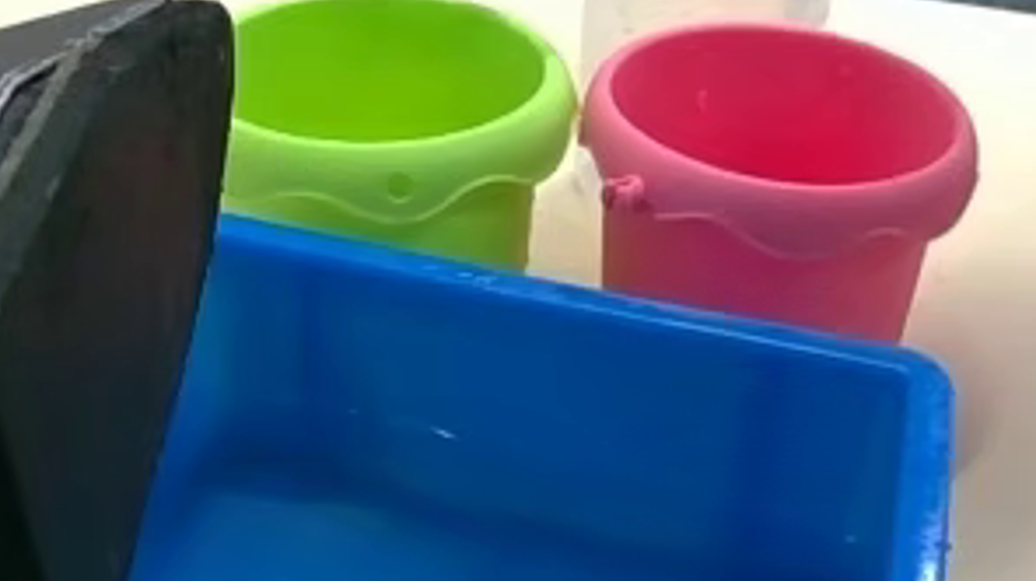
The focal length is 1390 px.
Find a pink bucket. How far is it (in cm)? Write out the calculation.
Location: (803, 134)
Endpoints: (582, 135), (964, 208)
Span in pixels = sqrt((964 - 582)**2 + (208 - 135)**2) = 389 px
Actual span ~ 10.5 cm
Depth = focal length * actual span / span in pixels = 1390 * 10.5 / 389 = 37.5 cm
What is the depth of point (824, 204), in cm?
35.2
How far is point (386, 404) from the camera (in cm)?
34.3
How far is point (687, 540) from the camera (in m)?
0.335
